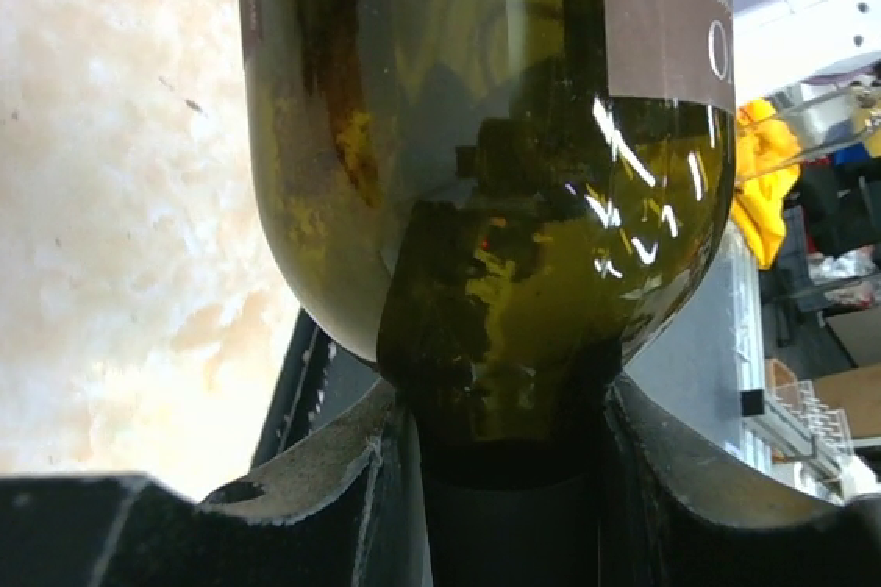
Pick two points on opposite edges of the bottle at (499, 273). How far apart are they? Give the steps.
Physical span ≈ 6.6 cm
Edges: (283, 273), (703, 273)
Span in pixels = 703 - 283 = 420 px
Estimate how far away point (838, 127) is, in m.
0.691
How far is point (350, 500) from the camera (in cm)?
7.2
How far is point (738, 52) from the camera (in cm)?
38.4
